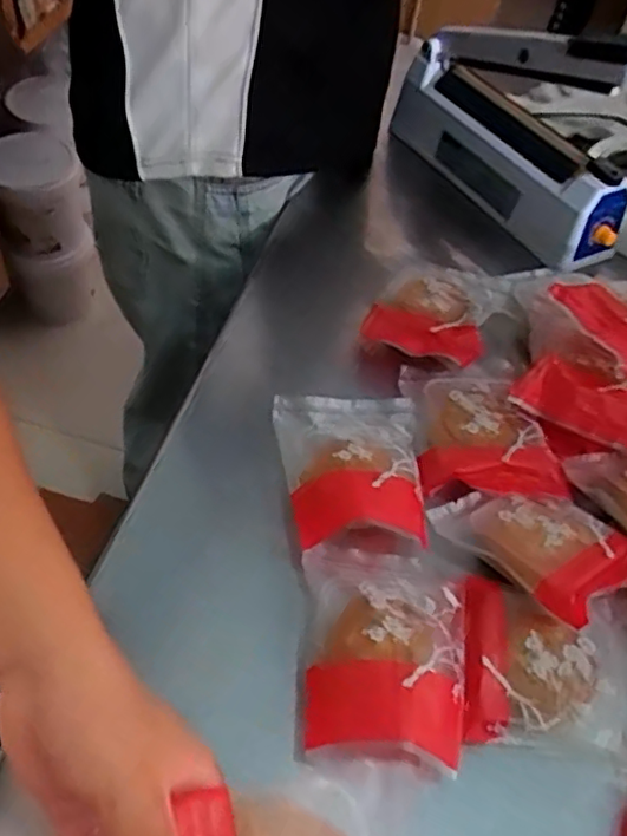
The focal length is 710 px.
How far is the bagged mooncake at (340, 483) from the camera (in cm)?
51.1
